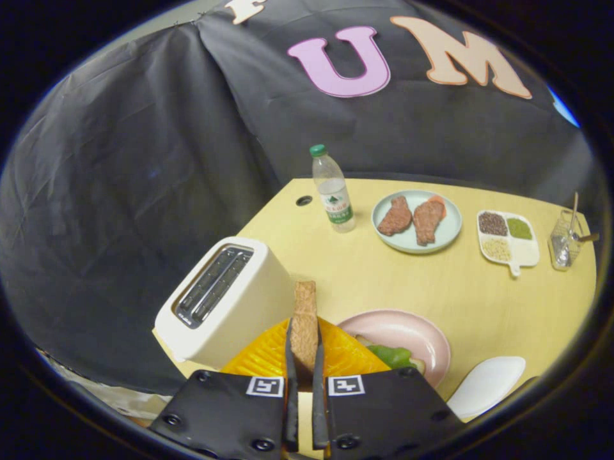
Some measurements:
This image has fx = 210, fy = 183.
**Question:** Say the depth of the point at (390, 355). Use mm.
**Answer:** 206 millimeters

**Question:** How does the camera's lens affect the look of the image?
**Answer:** It gives a wide fisheye view with curved distortion and dark, rounded corners.

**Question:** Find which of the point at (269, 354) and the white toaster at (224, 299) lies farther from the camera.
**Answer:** the white toaster

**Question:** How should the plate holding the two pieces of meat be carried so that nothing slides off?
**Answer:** Keep it level

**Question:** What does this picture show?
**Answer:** A gripper holds a brown, bread-like piece above a pale wooden table set with a toaster, a bottle, plates of food and a divided dish of seasonings, with a dark cloth and large letters behind.

